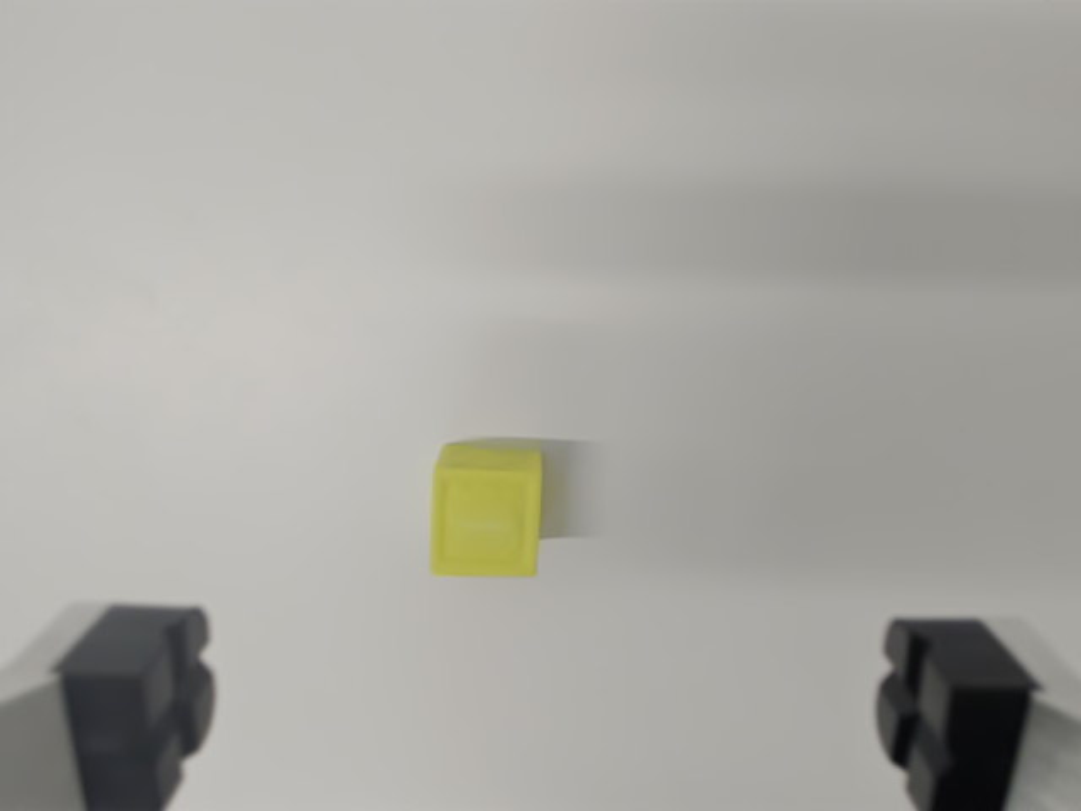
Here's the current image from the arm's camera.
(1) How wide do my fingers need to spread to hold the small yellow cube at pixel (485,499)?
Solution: 53 millimeters
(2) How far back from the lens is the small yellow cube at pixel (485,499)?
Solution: 422 millimeters
